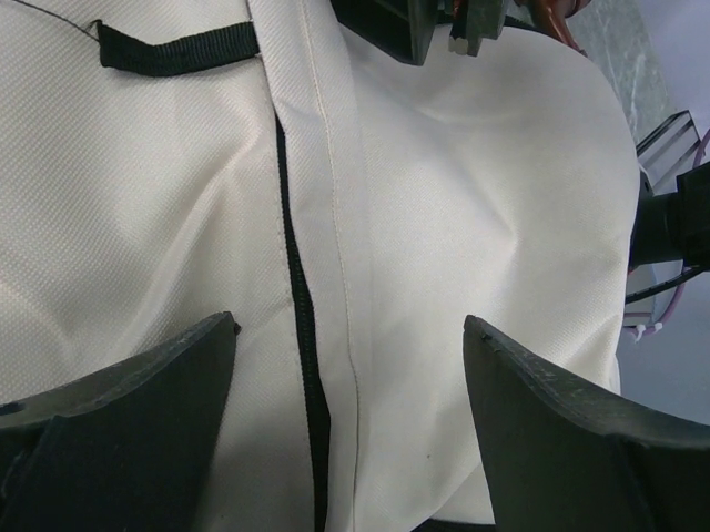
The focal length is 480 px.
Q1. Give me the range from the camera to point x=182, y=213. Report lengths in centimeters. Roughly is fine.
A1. Its depth is about 15 cm.

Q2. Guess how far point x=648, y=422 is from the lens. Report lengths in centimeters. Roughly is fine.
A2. Depth: 7 cm.

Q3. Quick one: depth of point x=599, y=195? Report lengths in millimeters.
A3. 213 mm from the camera.

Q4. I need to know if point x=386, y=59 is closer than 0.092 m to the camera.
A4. No.

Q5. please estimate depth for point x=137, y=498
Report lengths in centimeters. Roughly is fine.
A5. It's roughly 9 cm from the lens.

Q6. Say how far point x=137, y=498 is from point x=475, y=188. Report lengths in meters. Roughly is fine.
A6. They're about 0.17 m apart.

